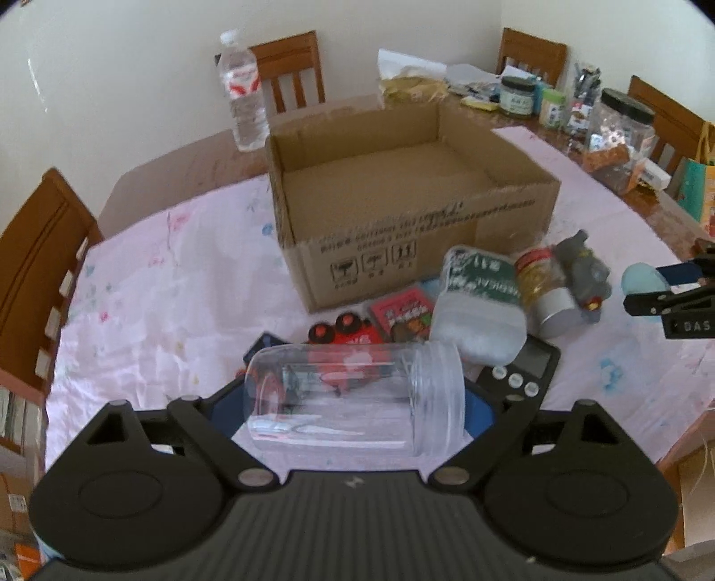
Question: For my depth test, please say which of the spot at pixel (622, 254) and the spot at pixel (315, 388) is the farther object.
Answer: The more distant is the spot at pixel (622, 254).

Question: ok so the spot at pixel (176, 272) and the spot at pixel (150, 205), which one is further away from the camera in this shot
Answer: the spot at pixel (150, 205)

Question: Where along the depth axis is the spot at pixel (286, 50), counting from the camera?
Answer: Depth: 95.5 cm.

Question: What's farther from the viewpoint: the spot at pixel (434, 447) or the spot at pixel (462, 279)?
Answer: The spot at pixel (462, 279) is further.

